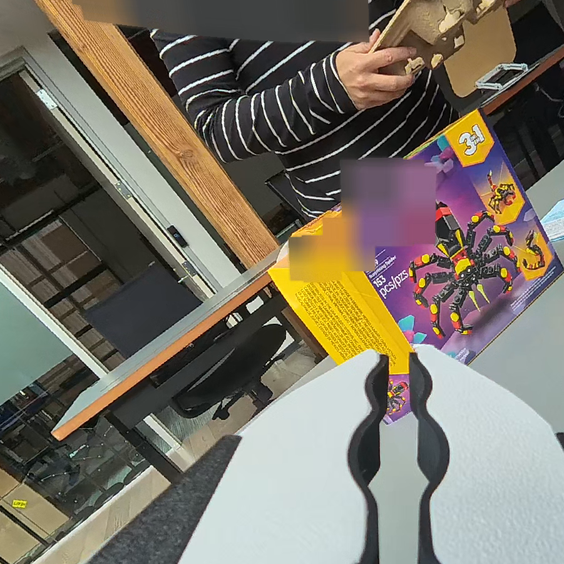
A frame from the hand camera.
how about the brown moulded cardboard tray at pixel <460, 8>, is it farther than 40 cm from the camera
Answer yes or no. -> yes
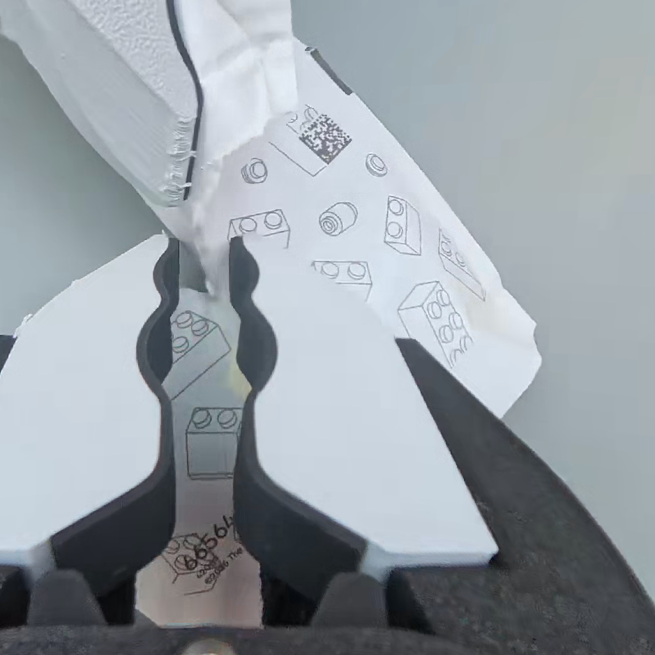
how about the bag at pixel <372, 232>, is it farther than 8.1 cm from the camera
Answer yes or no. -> yes
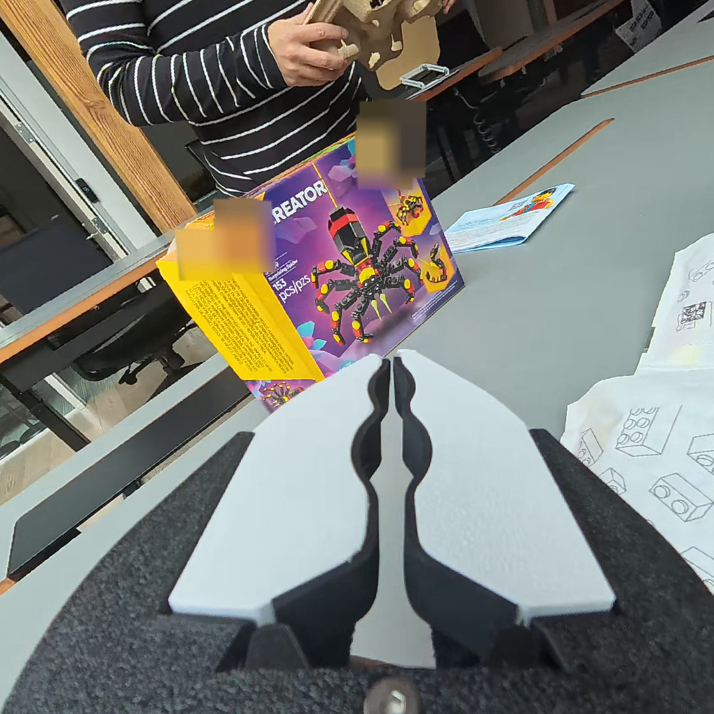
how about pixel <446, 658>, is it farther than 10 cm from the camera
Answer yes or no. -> yes
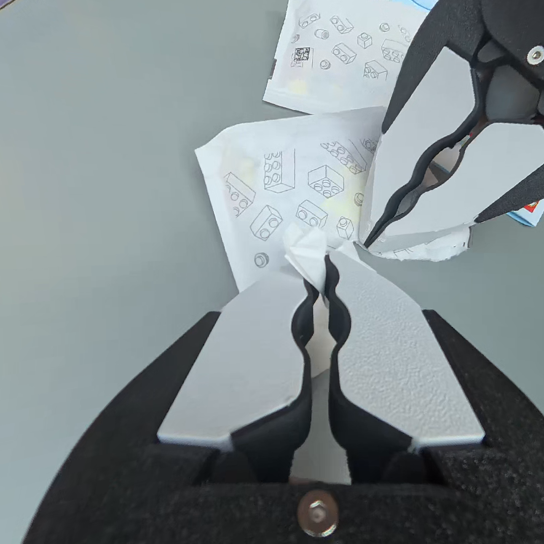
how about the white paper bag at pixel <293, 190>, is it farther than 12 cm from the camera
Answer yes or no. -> yes
